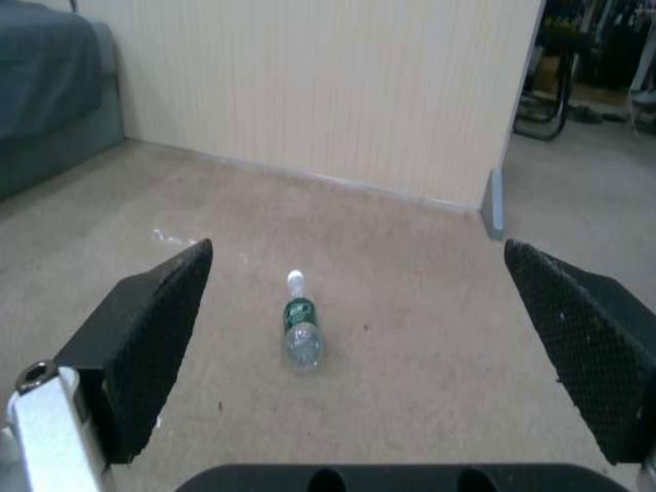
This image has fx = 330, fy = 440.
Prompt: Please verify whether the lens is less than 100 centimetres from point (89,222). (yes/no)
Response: Yes.

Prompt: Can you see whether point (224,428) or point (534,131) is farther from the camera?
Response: Farther: point (534,131)

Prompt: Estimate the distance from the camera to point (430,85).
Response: Its depth is about 96.3 centimetres.

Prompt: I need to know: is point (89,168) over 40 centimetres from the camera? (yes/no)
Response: Yes.

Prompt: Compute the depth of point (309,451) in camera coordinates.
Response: Roughly 43.5 centimetres from the viewpoint.

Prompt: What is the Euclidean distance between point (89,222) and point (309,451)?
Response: I get 69.1 centimetres.

